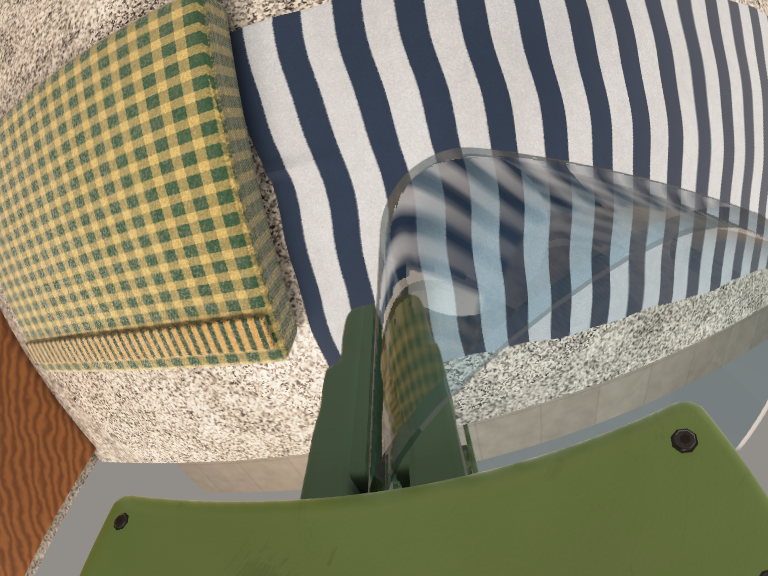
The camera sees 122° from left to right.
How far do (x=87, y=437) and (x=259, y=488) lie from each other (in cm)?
173.0

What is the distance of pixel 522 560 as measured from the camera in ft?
0.10

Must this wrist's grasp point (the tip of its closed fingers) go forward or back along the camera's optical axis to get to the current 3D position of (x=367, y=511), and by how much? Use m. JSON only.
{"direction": "back", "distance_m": 0.104}

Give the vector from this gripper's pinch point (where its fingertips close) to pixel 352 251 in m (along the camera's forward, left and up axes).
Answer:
(0.432, 0.053, 0.065)

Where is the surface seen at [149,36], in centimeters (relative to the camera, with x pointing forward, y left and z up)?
(32.9, 31.6, 33.9)

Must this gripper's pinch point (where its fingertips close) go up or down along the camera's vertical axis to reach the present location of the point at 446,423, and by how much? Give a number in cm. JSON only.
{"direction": "down", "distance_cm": 2.1}

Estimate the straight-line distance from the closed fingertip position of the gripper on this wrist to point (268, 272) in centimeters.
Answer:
41.4

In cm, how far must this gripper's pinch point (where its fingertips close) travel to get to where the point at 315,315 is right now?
50.1

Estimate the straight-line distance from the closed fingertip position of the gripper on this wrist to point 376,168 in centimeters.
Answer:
41.6

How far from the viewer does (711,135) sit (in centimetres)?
45.8

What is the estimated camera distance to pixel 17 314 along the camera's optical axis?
0.53 m

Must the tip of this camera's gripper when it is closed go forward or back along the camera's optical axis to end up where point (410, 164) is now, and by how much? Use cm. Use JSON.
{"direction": "forward", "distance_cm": 37.0}

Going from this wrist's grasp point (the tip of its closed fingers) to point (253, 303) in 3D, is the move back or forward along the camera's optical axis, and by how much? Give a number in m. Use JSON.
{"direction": "forward", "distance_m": 0.360}

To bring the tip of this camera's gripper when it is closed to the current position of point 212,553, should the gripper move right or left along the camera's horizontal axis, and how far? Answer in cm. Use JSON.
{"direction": "left", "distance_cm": 2.8}

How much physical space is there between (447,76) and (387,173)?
0.17 meters

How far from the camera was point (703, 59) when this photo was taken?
0.39m

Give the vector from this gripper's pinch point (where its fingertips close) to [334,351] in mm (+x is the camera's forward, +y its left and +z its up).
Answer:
(518, 95, -113)

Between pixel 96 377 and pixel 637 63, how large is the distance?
137.7 cm

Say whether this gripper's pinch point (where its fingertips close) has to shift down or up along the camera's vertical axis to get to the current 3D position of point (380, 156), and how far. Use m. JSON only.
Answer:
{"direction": "up", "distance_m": 0.201}

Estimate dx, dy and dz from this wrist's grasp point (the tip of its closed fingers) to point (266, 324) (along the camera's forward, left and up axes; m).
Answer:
(0.366, 0.176, -0.048)
